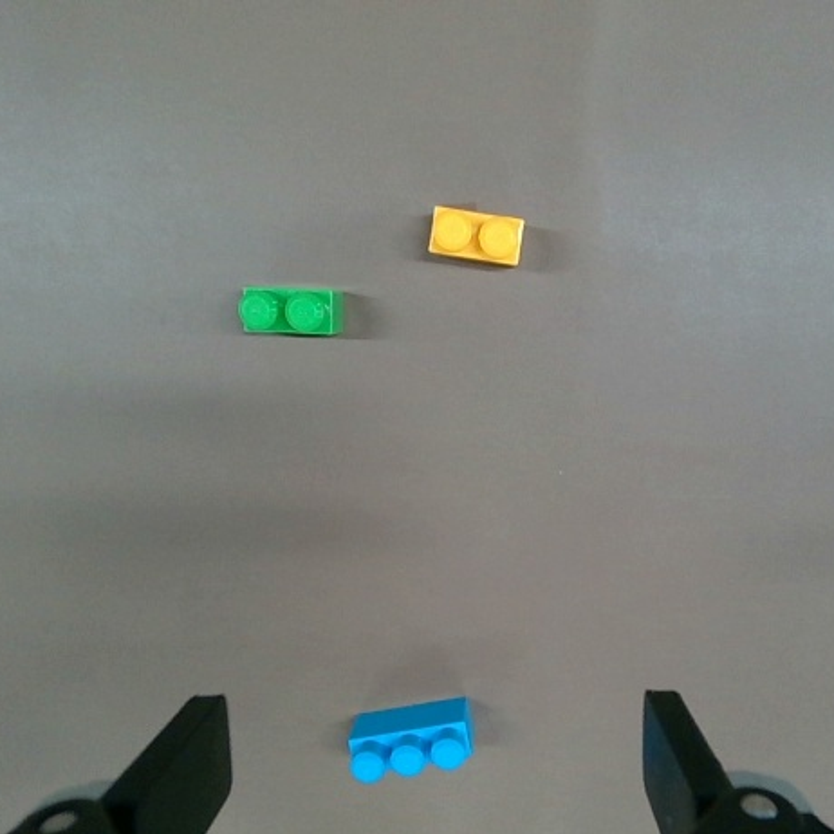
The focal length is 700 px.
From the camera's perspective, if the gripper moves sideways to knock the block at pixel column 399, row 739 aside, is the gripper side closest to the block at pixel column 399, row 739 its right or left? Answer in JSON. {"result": "left"}
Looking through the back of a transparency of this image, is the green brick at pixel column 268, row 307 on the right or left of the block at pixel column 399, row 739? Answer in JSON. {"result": "right"}
